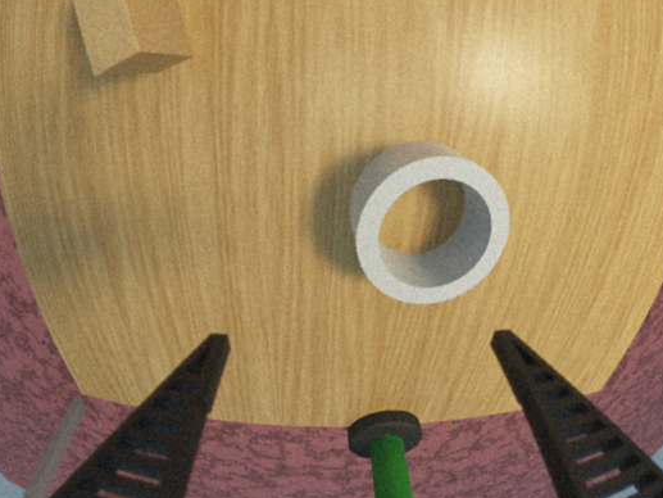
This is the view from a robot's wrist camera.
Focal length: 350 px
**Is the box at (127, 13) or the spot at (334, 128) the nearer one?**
The box at (127, 13)

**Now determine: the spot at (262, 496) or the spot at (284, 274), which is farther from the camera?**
The spot at (262, 496)

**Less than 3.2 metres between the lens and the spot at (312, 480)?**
Yes

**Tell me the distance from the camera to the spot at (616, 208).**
About 0.257 metres

